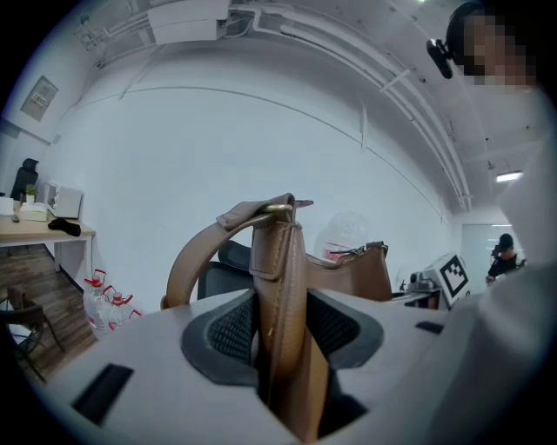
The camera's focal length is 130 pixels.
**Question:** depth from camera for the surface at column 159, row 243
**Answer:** approx. 62.8 centimeters

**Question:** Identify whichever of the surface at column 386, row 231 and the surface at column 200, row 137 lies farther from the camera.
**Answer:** the surface at column 386, row 231

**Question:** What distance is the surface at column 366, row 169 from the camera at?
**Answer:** approx. 102.0 centimeters

